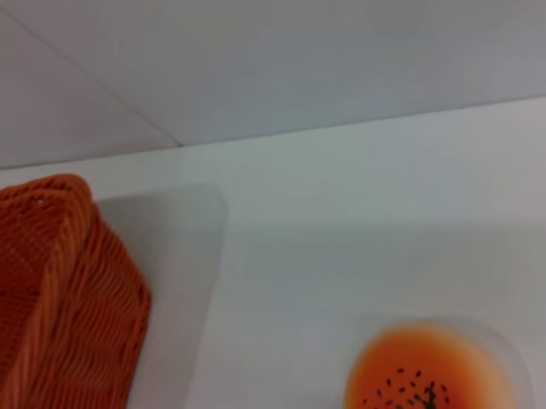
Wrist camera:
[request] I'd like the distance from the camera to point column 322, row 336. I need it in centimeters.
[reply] approximately 36.1cm
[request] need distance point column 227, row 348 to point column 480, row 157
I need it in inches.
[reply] approximately 9.1in
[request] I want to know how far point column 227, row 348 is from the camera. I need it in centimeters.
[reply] approximately 39.5cm
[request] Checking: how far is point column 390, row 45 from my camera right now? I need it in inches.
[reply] approximately 13.2in
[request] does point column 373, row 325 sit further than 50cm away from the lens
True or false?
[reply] false
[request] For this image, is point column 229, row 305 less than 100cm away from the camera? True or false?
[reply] true
